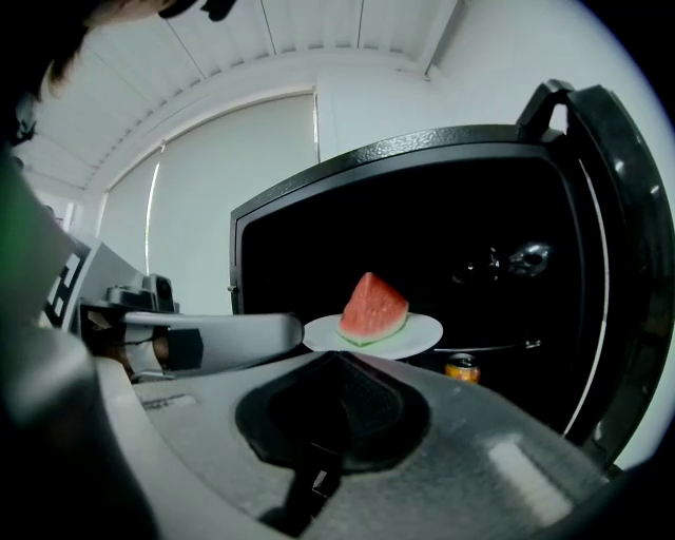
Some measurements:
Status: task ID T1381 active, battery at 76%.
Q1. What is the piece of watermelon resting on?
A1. The watermelon is resting on a white plate.

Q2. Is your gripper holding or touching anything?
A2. The gripper's jaw appears to be at the edge of a white plate.

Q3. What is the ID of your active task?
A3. Task ID T1381.

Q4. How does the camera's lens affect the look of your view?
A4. The view has a strong fisheye distortion, with dark, rounded corners.

Q5. Can you tell how far the small can seen at [460, 367] is from the camera? Round it.
A5. 19 centimeters

Q6. Camera-to-spot at [360, 151] range? Round it.
A6. 11 centimeters

